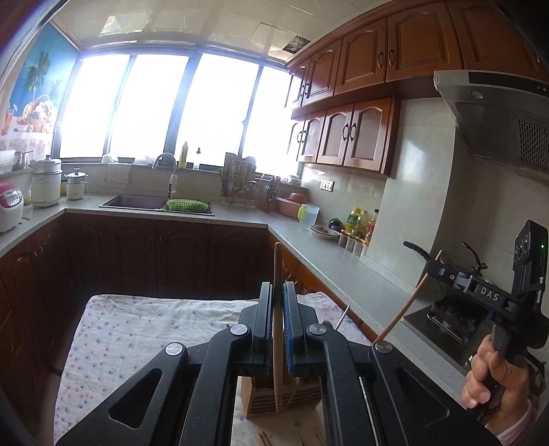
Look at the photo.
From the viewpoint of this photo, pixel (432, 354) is 0.40m away.
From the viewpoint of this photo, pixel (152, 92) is 1.35m away.
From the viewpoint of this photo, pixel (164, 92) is 1.40m away.
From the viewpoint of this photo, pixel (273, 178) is 1.69m away.
